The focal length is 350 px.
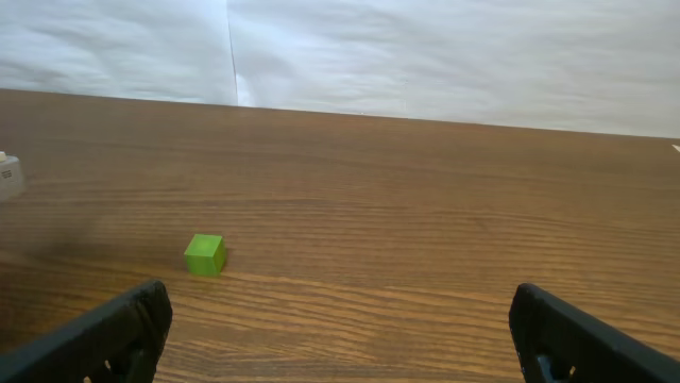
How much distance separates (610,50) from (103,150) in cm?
78.8

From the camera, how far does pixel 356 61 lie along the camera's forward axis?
23.16 inches

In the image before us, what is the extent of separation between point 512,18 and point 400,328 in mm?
503

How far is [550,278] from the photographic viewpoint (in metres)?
0.34

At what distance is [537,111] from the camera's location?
616 millimetres

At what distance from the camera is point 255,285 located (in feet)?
1.03

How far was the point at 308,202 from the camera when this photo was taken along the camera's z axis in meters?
0.42

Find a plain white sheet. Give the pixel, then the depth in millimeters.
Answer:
(446, 53), 571 millimeters

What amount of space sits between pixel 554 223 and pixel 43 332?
508 mm

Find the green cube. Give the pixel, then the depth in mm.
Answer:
(205, 255), 310 mm

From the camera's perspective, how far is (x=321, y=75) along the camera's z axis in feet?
1.99

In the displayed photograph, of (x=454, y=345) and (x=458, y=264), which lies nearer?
(x=454, y=345)

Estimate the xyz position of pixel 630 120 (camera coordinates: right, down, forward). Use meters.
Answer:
(0.519, -0.132, 0.612)

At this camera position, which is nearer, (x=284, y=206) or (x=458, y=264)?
(x=458, y=264)

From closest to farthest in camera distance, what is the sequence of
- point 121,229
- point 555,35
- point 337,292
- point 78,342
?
1. point 78,342
2. point 337,292
3. point 121,229
4. point 555,35

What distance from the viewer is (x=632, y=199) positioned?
46.0cm

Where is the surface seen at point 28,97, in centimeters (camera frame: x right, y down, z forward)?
(-57.4, -18.1, 63.9)

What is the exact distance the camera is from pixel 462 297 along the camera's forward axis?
0.32 meters

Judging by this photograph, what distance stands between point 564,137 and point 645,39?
174mm
